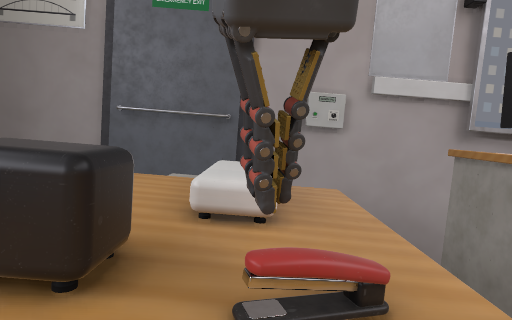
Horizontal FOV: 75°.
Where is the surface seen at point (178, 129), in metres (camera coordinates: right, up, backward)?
(-0.506, 0.199, -2.194)

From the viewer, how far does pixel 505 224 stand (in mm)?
1105

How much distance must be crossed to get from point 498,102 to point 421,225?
91.8cm

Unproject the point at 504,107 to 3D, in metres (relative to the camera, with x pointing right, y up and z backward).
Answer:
(1.062, 0.224, -1.437)

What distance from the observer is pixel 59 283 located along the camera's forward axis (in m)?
0.307

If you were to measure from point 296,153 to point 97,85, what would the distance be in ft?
7.464

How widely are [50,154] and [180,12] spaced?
2085 mm

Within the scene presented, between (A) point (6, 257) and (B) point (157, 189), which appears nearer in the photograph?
(A) point (6, 257)

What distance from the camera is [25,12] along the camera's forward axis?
2177 millimetres

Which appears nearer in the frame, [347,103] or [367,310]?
[367,310]

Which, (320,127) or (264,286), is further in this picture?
(320,127)

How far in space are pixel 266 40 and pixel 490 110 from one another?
149.0cm

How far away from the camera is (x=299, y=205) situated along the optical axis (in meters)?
0.766

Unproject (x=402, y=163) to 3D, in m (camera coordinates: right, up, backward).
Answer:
(0.978, -0.023, -2.245)

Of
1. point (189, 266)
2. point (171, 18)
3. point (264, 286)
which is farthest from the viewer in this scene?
point (171, 18)

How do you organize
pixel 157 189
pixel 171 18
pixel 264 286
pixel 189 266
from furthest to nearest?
pixel 171 18 > pixel 157 189 > pixel 189 266 > pixel 264 286

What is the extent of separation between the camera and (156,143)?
7.228 ft

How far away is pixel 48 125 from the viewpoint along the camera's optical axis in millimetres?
2244

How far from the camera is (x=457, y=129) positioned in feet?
7.294

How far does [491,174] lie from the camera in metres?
1.190

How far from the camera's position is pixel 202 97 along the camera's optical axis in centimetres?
217.5

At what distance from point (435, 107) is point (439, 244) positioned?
927mm

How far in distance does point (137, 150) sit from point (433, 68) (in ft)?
6.574
